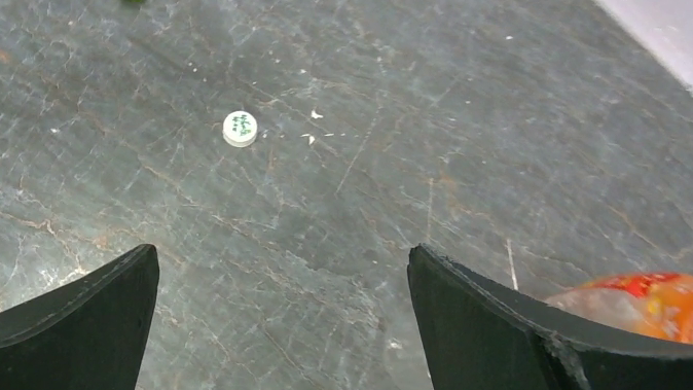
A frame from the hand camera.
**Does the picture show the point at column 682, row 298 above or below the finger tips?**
below

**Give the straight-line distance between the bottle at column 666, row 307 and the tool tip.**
26.0 centimetres

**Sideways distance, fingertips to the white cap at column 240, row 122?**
left by 4.0 centimetres

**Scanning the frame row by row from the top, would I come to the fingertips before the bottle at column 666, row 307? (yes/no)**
yes

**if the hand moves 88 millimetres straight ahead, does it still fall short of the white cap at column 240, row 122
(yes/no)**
yes

